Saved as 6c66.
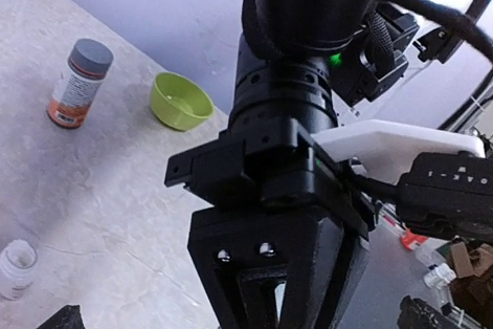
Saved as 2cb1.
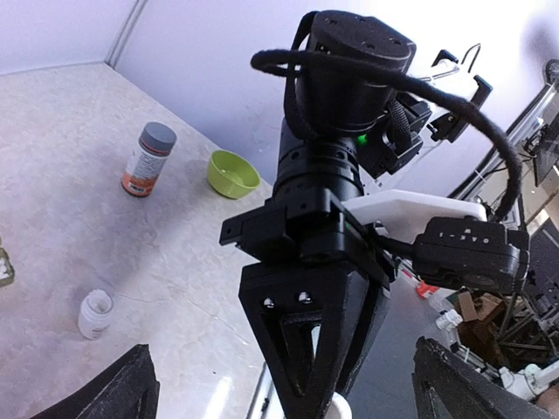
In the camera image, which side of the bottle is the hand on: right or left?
Right.
